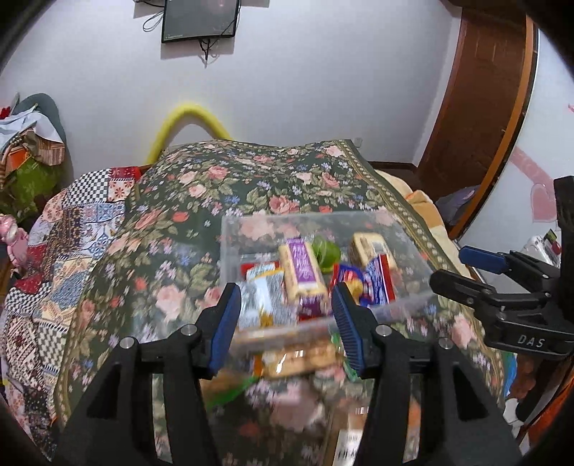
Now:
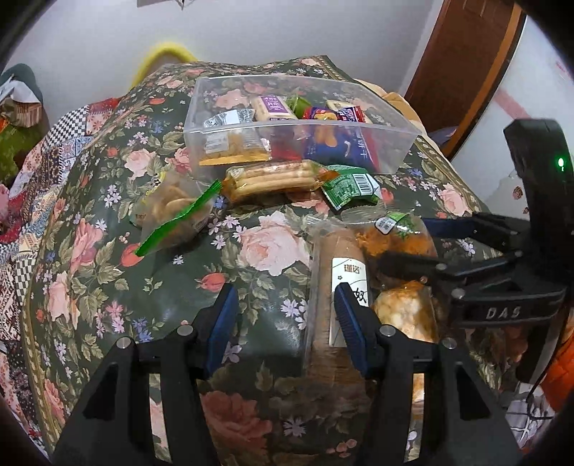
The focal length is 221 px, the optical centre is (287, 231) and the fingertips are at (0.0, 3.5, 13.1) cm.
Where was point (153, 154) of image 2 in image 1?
[182, 294]
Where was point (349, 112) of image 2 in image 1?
[376, 271]
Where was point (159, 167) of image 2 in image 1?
[190, 312]
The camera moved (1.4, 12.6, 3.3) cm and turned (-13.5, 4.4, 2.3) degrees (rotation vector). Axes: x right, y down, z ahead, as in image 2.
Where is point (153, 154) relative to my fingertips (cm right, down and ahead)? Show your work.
In image 1: (182, 294)
Lens distortion: too large to triangulate
Depth ≈ 23.2 cm
Right of the camera ≈ -17.3 cm
Down from the camera ≈ -9.9 cm
Offset = (right, down, depth) - fingertips = (-17.3, -9.9, 23.2) - (0.0, 3.5, 13.1) = (-17.3, -13.4, 10.1) cm
Is that point where the fingertips would close? no
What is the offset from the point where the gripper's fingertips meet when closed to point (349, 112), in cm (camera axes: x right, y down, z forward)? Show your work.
In image 1: (376, 271)
Lens distortion: too large to triangulate
Depth ≈ 23.9 cm
Right of the camera ≈ 7.7 cm
Down from the camera ≈ -14.9 cm
Offset = (right, down, depth) - fingertips = (7.7, -14.9, 23.9) - (0.0, 3.5, 13.1) = (7.7, -18.4, 10.8) cm
Is that point where the fingertips would close? no
